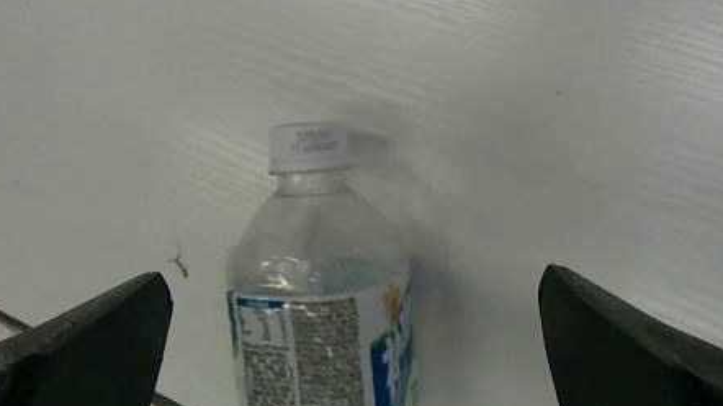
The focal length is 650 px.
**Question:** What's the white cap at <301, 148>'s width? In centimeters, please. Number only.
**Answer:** 1.7

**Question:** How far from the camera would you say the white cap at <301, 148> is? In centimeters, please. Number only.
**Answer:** 23.3

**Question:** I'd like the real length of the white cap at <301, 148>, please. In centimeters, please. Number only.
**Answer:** 2.8

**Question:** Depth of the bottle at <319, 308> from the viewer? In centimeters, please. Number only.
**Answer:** 21.9

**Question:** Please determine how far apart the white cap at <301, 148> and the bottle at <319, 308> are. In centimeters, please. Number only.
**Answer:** 5.7

